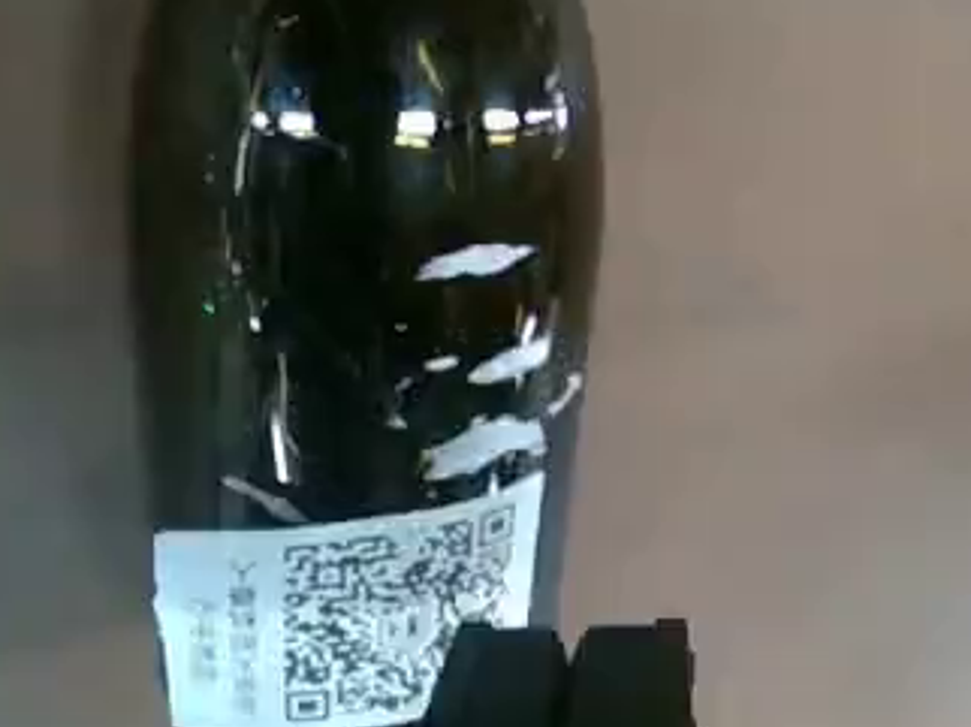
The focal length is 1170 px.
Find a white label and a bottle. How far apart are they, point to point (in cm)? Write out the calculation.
White label: at (297, 628), depth ~ 20.2 cm
Bottle: at (366, 92), depth ~ 17.6 cm
Gap in the image plane ~ 9.0 cm
Depth gap = 20.2 - 17.6 = 2.6 cm
Total distance = sqrt(gap in the image plane**2 + depth gap**2) = sqrt(9.0**2 + 2.6**2) = 9.4 cm
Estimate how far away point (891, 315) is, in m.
0.349
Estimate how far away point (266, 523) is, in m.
0.194
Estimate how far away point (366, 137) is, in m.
0.177
